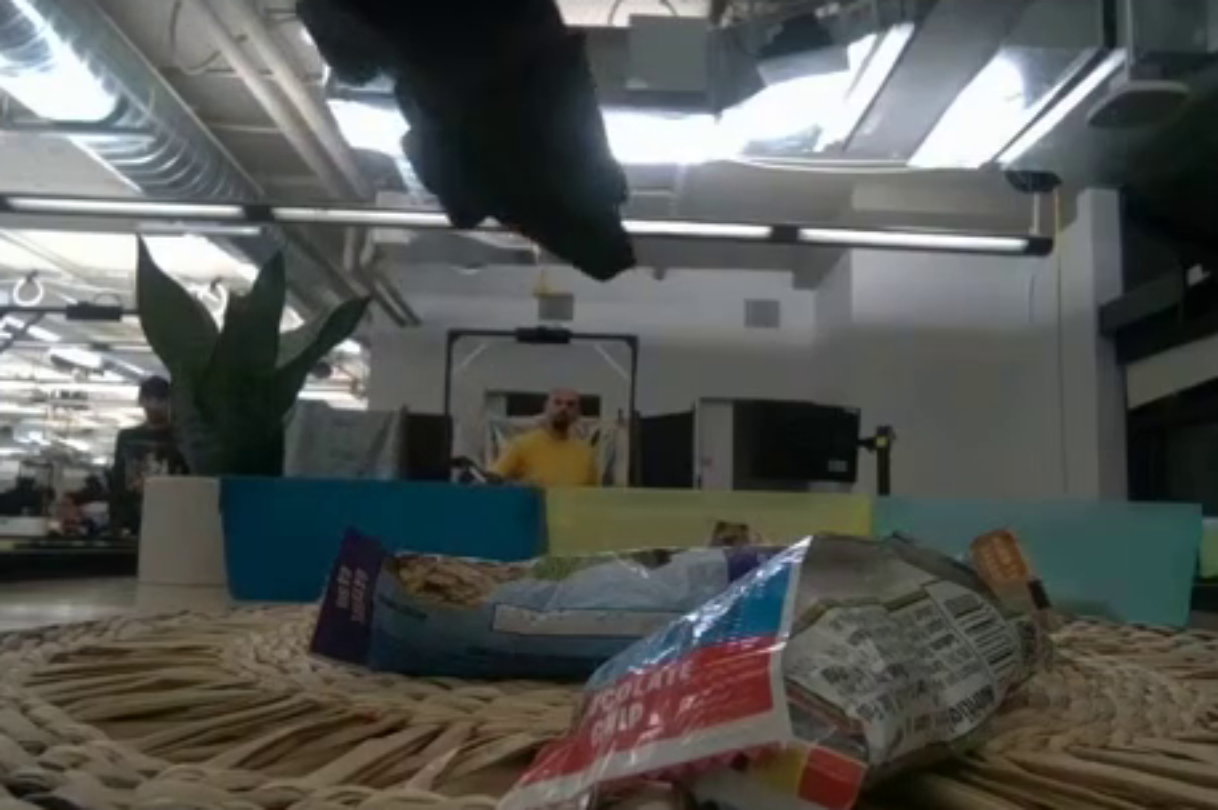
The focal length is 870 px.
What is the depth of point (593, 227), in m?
0.219
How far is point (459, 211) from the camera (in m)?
0.290
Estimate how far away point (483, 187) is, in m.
0.228
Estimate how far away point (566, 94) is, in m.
0.185
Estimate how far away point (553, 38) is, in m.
0.184
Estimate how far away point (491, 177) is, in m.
0.229
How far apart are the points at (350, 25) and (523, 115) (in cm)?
4.2
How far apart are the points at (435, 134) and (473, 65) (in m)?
0.056
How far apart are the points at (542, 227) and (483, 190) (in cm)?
2.1
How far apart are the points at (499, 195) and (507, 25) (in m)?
0.047
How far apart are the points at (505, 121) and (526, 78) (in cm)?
1.0
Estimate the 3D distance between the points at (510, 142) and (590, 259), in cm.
4.0
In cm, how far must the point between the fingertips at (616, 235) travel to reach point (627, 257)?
1.4
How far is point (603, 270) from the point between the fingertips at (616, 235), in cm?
1.4
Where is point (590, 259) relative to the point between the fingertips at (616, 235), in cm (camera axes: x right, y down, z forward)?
-0.7, 0.2, 1.4
